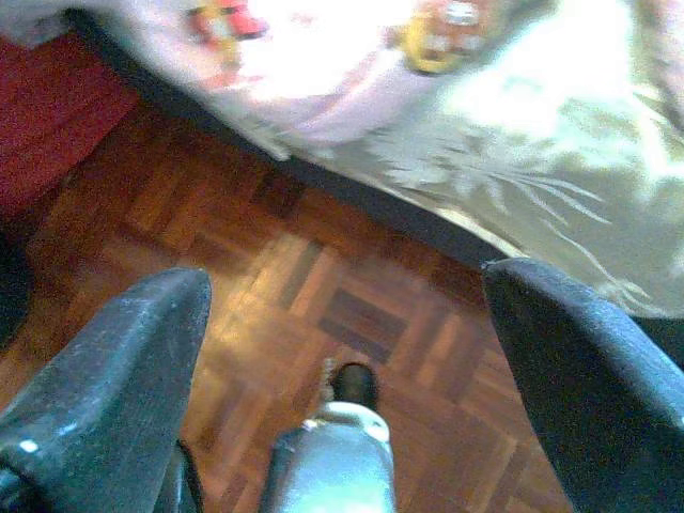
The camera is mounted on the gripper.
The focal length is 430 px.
**Please tell me the depth of point 619,160 as seen from the camera.**
Estimated at 10.6 inches.

**Measure how much further back point 218,486 is relative to point 157,386.**
Roughly 23.4 inches farther from the camera.

**Would you say point 624,148 is behind point 591,420, depth-wise, from the camera's view? Return a boolean.**
True

